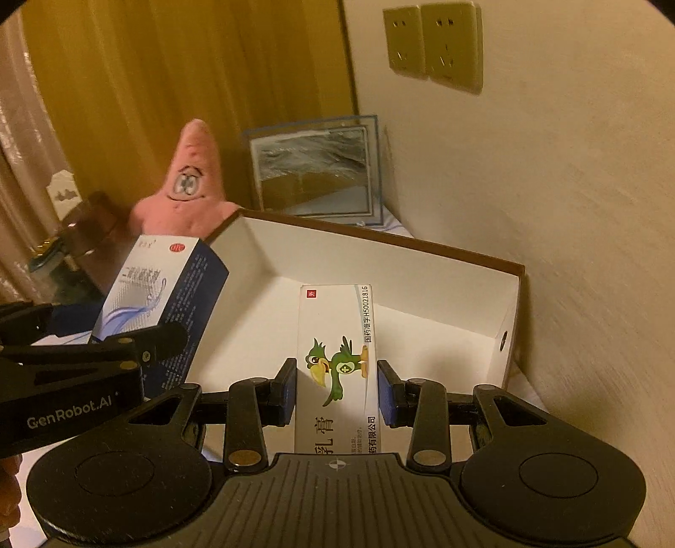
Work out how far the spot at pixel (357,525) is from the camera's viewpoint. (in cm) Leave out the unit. 4.1
